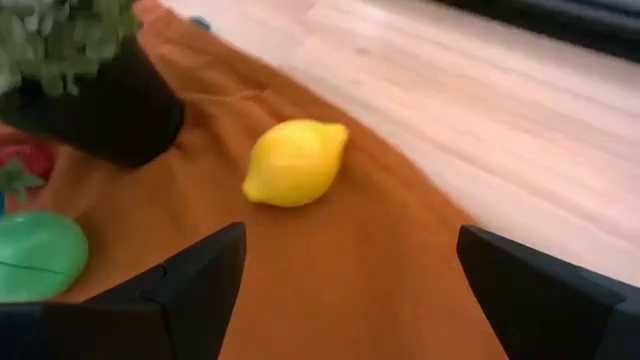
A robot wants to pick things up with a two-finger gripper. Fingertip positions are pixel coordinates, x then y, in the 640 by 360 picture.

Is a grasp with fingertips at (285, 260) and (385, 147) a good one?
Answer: No

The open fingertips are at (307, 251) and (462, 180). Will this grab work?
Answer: No

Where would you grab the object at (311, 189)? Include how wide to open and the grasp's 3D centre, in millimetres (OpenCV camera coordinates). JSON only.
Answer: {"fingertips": [[230, 199], [369, 139]], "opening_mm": 85, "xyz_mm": [-9, -8, 181]}

